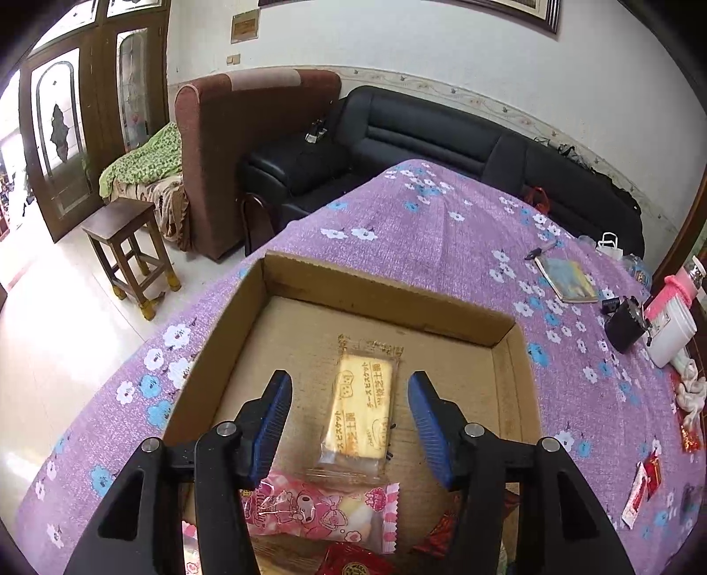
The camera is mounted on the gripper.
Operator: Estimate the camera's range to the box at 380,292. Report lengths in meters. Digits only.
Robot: 0.191
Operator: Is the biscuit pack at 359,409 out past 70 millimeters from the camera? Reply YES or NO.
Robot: YES
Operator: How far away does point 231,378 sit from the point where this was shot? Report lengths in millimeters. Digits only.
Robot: 162
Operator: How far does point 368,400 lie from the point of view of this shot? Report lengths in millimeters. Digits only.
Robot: 154
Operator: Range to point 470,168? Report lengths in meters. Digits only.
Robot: 1.076
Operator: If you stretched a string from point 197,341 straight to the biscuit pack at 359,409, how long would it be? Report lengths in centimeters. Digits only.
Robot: 12.3
